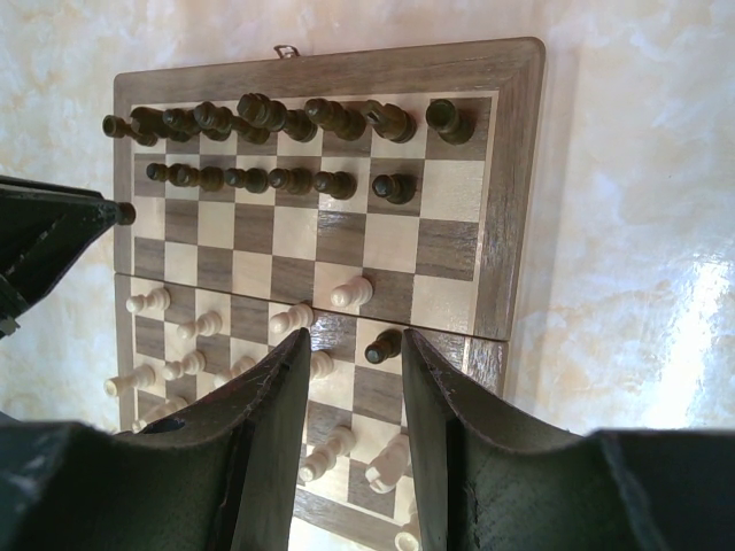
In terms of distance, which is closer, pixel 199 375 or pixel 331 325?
pixel 331 325

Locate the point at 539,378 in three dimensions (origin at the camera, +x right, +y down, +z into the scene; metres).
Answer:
(0.093, 0.054, 0.244)

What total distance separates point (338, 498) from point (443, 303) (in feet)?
0.473

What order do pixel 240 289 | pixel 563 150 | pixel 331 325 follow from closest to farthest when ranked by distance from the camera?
pixel 563 150 → pixel 331 325 → pixel 240 289

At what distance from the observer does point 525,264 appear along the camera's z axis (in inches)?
9.45

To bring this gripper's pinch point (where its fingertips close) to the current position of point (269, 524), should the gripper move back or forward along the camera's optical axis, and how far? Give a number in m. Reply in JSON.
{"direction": "back", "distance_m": 0.067}

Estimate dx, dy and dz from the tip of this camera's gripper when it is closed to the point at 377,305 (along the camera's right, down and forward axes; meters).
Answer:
(0.009, -0.005, 0.102)

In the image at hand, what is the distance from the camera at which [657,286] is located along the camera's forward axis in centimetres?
21.6

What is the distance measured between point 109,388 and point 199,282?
0.324ft

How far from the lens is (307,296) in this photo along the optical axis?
26.9 centimetres

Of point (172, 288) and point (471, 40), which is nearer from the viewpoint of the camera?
point (471, 40)

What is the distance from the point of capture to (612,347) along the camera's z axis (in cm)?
22.7

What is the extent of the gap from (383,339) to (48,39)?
1.281 ft

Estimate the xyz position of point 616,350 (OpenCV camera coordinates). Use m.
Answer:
(0.126, 0.036, 0.227)

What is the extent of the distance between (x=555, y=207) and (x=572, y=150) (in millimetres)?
29

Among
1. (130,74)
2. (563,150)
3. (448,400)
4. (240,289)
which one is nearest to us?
(448,400)

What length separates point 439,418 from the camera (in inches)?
3.13

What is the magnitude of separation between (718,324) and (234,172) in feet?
0.835

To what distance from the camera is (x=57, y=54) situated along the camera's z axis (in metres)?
0.375

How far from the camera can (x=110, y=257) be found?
37.7 cm

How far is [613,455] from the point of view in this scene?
0.033 meters

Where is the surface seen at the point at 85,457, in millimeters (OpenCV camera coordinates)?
(-21, 13, 33)

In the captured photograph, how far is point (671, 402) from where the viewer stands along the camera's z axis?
219 millimetres

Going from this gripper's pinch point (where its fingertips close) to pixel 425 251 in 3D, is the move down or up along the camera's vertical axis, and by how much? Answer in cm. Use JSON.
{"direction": "up", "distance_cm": 3.4}

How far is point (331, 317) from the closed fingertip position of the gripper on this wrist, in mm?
116

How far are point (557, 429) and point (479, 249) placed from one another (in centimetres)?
15.9

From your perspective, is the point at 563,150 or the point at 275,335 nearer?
the point at 563,150
